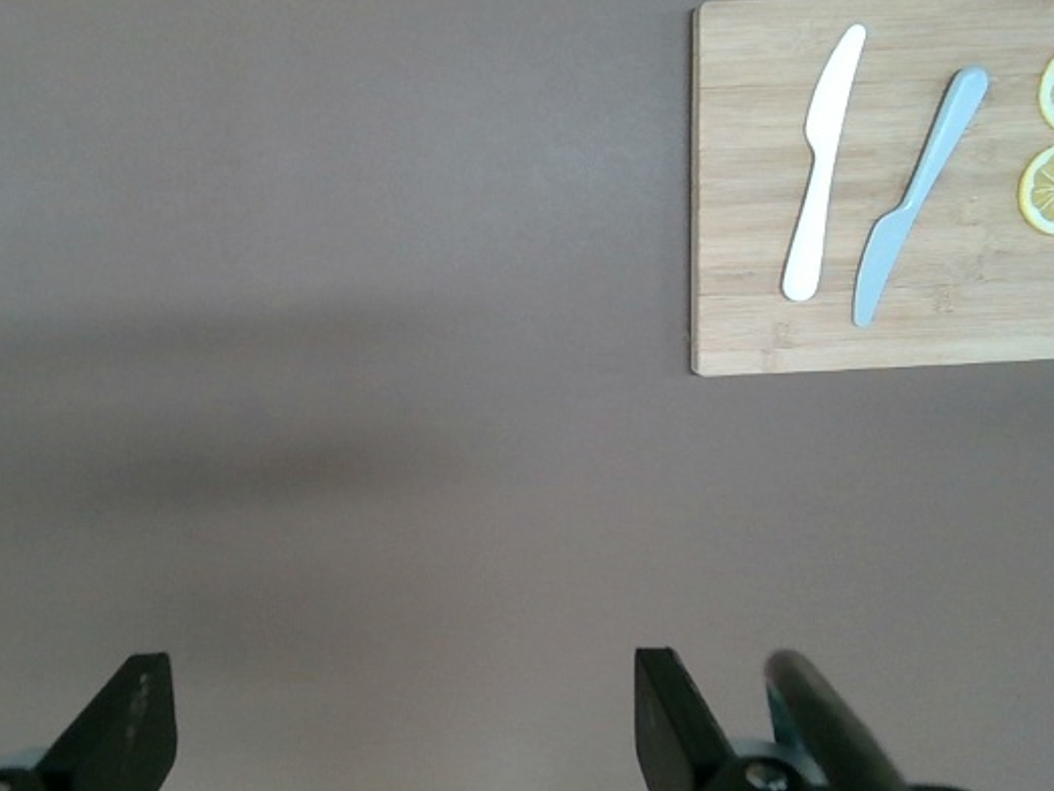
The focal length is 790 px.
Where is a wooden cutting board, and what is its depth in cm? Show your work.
Position in the image: (984, 291)
Opposite edges: (694, 179), (1018, 179)
Size in pixels = 1018 - 694 = 324 px
Physical size ~ 21.2 cm
Distance from the camera = focal length * physical size / size in pixels = 790 * 21.2 / 324 = 51.7 cm
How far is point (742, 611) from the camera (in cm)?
57.4
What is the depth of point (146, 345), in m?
0.533
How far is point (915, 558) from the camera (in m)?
0.568
